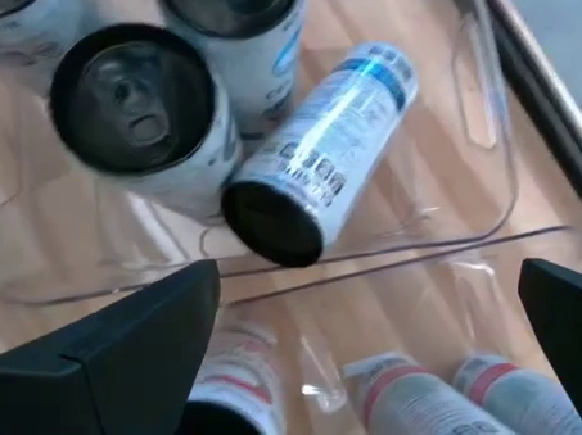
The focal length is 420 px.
Prompt: After applying np.flipud to the image, which would appear higher, the silvery lid @ (229, 4) or the soda can @ (292, 195)?
Options: the silvery lid | the soda can
Response: the soda can

Prompt: If rows were numbered upward starting from the bottom edge, which of the soda can @ (292, 195) or the silvery lid @ (229, 4) would be in a higher-numbered row?
Options: the soda can | the silvery lid
Response: the silvery lid

